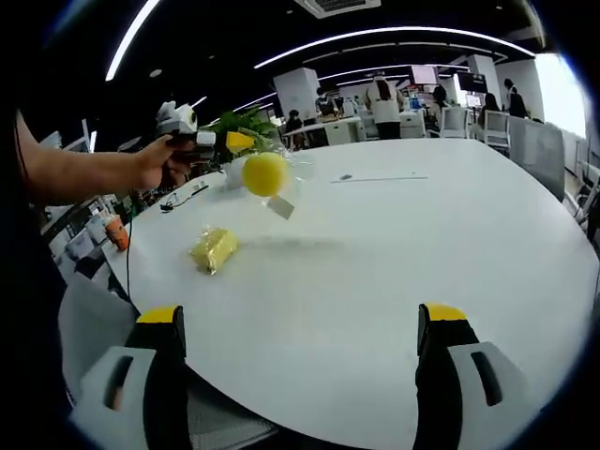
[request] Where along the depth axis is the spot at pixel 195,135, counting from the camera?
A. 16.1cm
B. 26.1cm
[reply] B
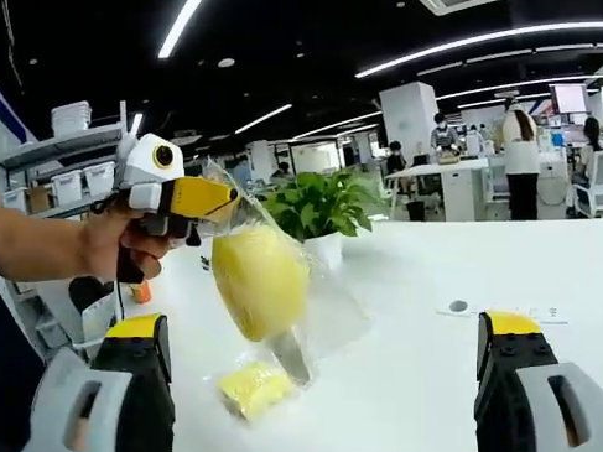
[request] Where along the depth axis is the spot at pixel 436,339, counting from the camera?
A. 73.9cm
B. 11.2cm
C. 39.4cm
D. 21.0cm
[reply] C
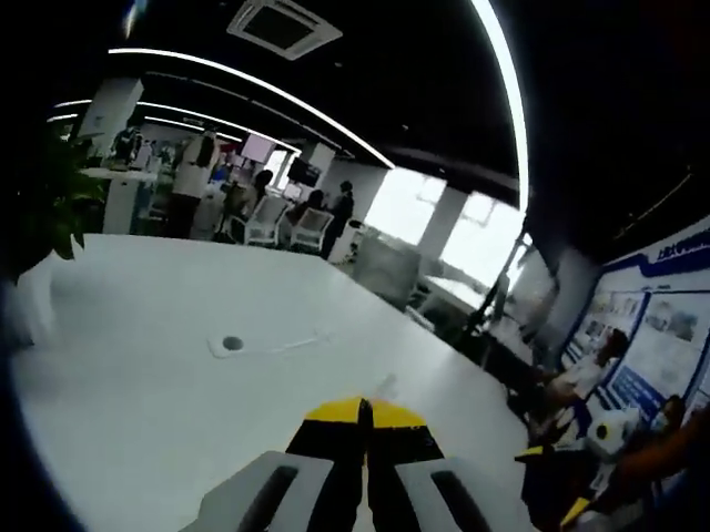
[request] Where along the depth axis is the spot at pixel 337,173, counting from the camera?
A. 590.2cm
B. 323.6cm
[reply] A
